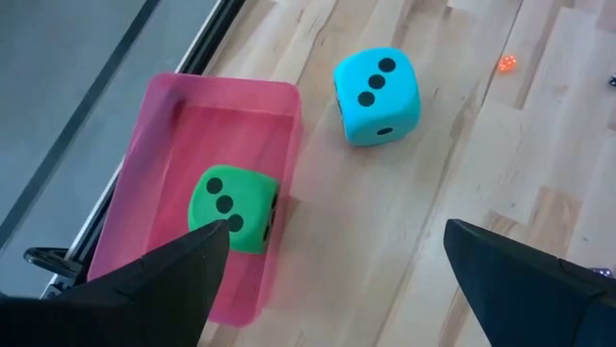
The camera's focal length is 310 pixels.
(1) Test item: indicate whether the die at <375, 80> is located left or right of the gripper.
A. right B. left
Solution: A.
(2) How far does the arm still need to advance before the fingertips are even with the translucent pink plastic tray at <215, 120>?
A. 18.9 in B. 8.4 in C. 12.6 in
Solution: C.
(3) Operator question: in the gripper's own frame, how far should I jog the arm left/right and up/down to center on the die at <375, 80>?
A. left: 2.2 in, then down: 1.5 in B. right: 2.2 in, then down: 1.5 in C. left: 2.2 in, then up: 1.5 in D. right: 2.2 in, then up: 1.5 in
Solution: D.
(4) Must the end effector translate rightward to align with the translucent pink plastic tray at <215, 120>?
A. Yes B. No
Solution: B.
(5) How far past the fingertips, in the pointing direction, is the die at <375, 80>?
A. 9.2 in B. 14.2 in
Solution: A.
